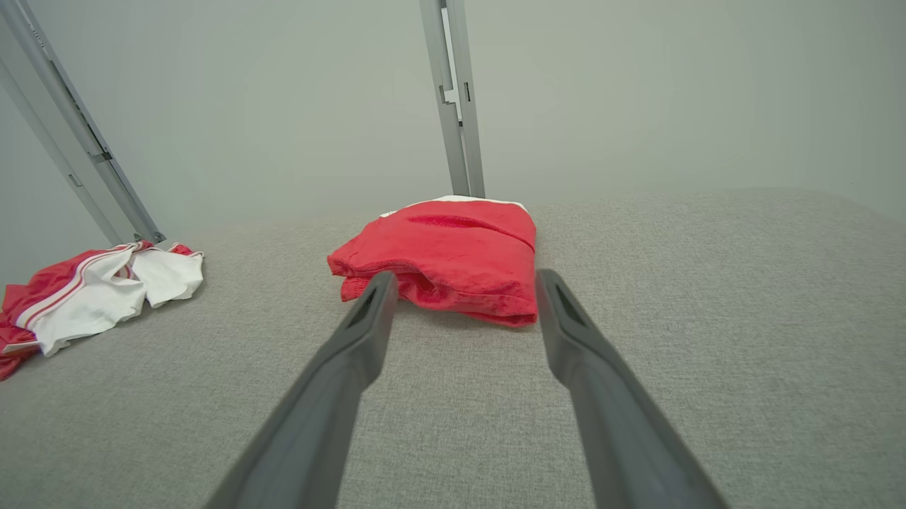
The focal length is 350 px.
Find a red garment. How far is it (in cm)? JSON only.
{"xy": [454, 246], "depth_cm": 29.4}
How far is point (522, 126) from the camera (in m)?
0.708
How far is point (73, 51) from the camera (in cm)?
82.2
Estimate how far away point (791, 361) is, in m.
0.210
